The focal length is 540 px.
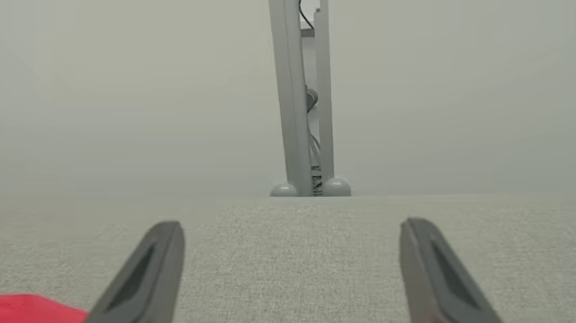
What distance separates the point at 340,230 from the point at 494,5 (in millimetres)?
402

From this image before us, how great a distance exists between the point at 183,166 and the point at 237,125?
0.341ft

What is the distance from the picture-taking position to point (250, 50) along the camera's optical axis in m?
0.690

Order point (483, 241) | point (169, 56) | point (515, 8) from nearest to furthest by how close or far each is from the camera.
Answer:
point (483, 241), point (515, 8), point (169, 56)

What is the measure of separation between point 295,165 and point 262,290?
444 millimetres

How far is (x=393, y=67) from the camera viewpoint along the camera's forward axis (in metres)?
0.687

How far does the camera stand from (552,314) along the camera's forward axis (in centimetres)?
28.3

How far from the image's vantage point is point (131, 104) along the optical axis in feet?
2.414

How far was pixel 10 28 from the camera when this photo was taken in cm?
71.0

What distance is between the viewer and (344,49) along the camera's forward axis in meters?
0.685

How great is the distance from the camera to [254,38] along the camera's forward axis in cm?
68.4

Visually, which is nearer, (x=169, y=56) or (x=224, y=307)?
(x=224, y=307)

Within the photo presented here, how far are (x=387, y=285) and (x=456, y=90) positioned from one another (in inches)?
17.15

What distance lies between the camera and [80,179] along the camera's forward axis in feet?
2.598

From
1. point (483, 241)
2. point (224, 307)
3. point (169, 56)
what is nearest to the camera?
point (224, 307)

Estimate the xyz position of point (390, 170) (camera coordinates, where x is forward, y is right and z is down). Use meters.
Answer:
(0.747, 0.140, 0.013)

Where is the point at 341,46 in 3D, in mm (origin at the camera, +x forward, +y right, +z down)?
(685, 66, -144)

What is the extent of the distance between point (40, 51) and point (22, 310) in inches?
21.60

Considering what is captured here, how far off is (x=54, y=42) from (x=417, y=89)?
1.560ft

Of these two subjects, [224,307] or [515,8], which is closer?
[224,307]

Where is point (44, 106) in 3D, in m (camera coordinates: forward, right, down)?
(0.750, -0.340, -0.077)

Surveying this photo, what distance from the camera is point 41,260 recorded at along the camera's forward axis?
0.372 m

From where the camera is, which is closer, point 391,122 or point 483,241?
point 483,241
